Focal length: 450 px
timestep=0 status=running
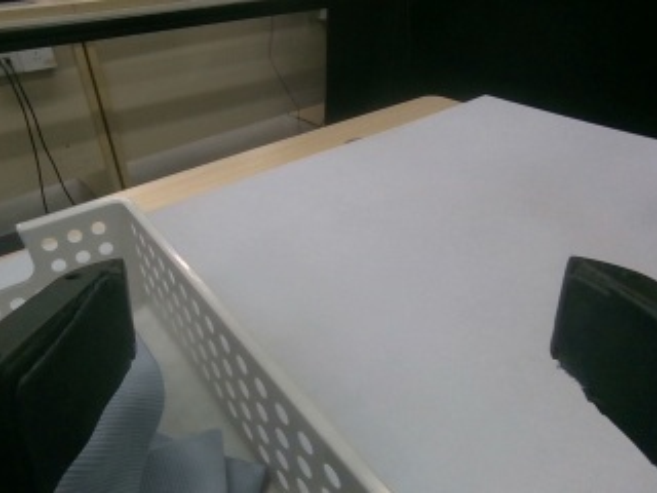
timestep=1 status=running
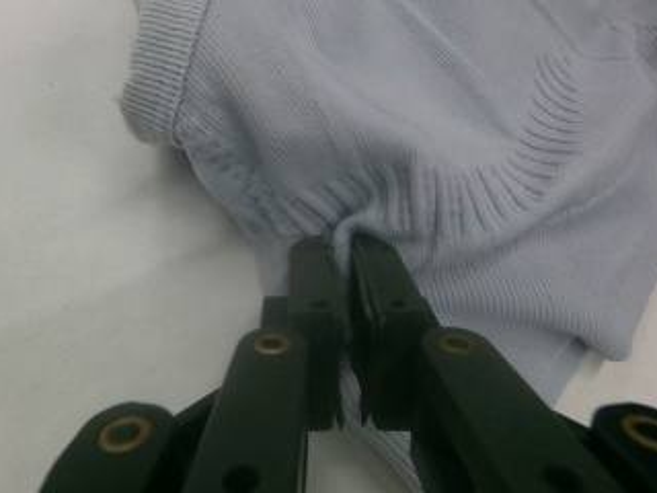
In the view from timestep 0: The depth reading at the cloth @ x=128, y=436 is 0.142 meters.
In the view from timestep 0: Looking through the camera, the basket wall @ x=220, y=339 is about 0.201 meters away.
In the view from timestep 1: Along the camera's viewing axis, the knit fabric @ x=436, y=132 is 0.110 meters out.
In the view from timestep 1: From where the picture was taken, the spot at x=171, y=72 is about 0.088 meters away.
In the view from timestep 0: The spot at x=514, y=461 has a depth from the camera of 0.234 meters.
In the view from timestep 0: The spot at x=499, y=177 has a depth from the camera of 0.487 meters.
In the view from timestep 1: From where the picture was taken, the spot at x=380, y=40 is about 0.114 meters away.
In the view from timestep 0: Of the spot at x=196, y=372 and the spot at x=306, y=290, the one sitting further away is the spot at x=306, y=290.
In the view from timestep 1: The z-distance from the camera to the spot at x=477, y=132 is 0.123 meters.
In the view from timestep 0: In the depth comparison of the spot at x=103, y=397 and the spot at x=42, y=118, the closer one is the spot at x=103, y=397.
